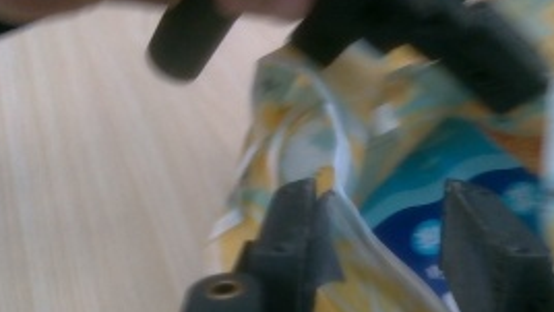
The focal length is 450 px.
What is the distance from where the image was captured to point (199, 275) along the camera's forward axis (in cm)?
27.0

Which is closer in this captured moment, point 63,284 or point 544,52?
point 544,52

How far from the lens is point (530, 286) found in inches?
2.61

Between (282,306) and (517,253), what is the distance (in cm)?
3.9

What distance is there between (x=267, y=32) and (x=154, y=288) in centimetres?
22.5

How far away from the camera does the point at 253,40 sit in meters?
0.39

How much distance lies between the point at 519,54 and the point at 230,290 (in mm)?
127

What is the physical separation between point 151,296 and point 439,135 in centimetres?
18.8

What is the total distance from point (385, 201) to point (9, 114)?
0.34 meters

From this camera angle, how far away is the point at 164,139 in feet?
1.12

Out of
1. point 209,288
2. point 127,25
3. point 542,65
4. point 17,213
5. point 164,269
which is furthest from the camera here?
point 127,25

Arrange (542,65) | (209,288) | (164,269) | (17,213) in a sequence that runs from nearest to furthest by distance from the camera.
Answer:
(209,288), (542,65), (164,269), (17,213)

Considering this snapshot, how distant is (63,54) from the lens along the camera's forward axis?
16.90 inches

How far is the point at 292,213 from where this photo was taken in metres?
0.09

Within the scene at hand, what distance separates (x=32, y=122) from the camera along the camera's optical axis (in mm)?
384

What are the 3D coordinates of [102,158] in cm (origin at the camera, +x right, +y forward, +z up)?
(-12.4, 34.5, -0.2)

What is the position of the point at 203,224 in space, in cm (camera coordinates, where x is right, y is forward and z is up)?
(-4.5, 29.1, -4.4)

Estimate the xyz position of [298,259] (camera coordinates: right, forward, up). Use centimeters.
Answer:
(0.4, 7.2, -1.7)

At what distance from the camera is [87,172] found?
34.0cm

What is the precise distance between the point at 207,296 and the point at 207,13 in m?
0.12

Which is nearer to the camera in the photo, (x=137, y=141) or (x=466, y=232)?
(x=466, y=232)

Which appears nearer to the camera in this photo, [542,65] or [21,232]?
[542,65]

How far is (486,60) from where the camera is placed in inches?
5.71
